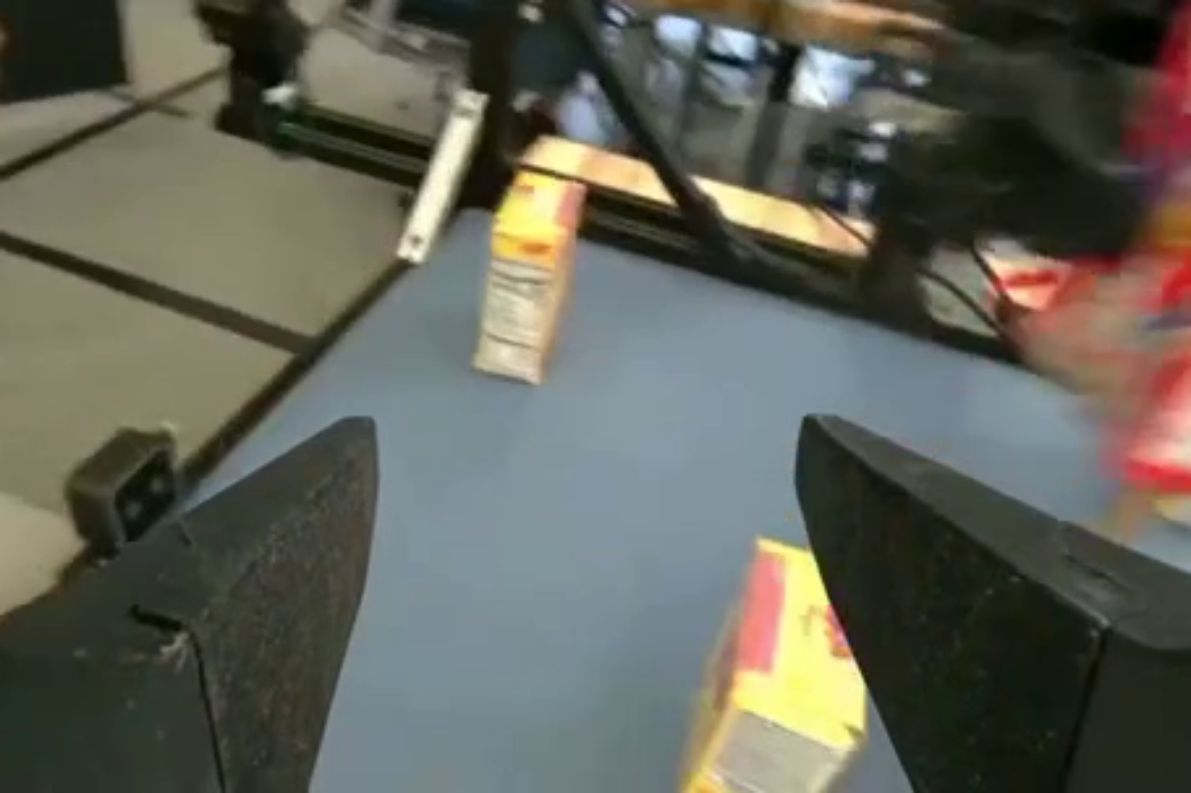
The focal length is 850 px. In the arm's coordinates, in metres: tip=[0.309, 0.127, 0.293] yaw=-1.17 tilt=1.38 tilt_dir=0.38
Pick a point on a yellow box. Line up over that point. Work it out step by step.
Yellow box: at (537, 221)
Going straight down, the gripper lands: below the image
Offset right in the image ≈ 0.010 m
Offset up in the image ≈ 0.389 m
Image right, in the arm's axes = (cos(yaw), sin(yaw)) = (cos(-1.17), sin(-1.17)) = (0.390, -0.921)
Image up, in the arm's axes = (-sin(yaw), cos(yaw)) = (0.921, 0.390)
Move = offset right · image right + offset up · image up = 0.010 · (0.390, -0.921) + 0.389 · (0.921, 0.390) = (0.362, 0.143) m
Goal = tip + move = (0.309, 0.127) + (0.362, 0.143) = (0.671, 0.270) m
Distance to move = √(0.362² + 0.143²) = 0.389 m
Lined up already (within 0.02 m)? 0.389 ≥ 0.02, so no
